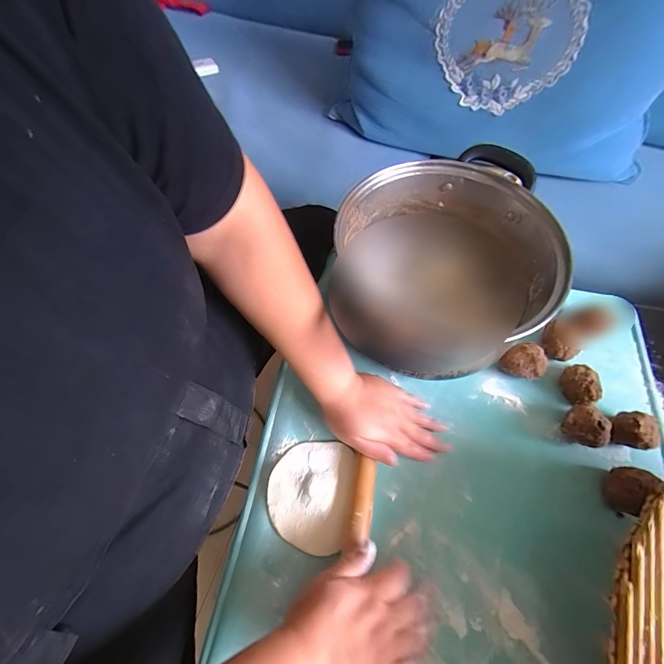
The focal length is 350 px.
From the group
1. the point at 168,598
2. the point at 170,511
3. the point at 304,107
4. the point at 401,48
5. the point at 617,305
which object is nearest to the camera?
the point at 170,511

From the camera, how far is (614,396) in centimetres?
46.2

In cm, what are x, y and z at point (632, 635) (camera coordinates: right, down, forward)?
(20.5, 20.7, 23.8)

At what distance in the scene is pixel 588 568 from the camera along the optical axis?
36.4 cm

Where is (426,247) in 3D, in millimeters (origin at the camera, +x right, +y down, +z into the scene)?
(148, -131, 543)

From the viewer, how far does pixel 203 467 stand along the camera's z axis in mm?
293

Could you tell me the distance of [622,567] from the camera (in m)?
0.263

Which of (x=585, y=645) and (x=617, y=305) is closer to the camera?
(x=585, y=645)

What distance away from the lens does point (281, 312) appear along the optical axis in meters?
0.335

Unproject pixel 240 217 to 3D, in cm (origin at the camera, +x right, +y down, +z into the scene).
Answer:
(-7.6, -9.6, 29.1)

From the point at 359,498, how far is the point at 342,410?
0.093m

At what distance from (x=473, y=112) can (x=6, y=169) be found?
76.4 cm

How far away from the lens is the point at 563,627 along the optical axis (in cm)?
34.0

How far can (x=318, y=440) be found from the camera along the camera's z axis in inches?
16.47

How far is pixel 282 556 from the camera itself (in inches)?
14.29

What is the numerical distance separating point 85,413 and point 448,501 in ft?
1.202

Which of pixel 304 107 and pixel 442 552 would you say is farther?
pixel 304 107

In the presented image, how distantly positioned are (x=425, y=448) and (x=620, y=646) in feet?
0.678

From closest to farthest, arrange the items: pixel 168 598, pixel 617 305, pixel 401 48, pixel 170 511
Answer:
pixel 170 511, pixel 168 598, pixel 617 305, pixel 401 48

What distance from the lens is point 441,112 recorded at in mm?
681

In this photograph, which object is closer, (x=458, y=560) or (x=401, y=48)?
(x=458, y=560)

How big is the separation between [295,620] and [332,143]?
35.41 inches

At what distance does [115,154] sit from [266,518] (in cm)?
36.0
